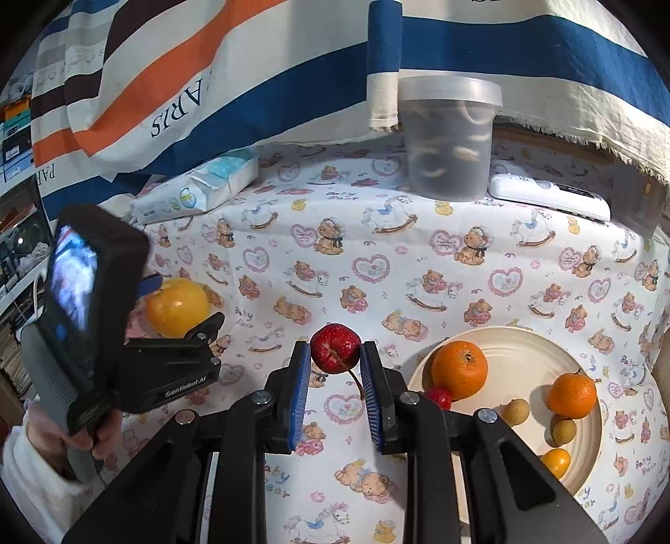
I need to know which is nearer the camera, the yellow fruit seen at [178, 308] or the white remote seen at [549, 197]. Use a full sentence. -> Comparing how far the yellow fruit seen at [178, 308] and the white remote seen at [549, 197] are from the camera, the nearer is the white remote.
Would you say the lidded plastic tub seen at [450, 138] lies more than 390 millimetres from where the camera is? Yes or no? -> no
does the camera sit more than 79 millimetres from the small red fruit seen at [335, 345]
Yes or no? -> yes
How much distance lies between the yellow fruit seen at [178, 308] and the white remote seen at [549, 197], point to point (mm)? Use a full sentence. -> Between the yellow fruit seen at [178, 308] and the white remote seen at [549, 197], the distance is 413 millimetres.
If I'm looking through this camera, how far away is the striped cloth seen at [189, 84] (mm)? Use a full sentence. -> The distance between the lens and the striped cloth seen at [189, 84] is 203 millimetres.
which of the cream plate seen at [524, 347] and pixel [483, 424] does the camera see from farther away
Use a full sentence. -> Looking at the cream plate seen at [524, 347] and pixel [483, 424], the one further back is the cream plate seen at [524, 347].
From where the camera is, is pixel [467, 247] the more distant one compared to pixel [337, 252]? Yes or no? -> no
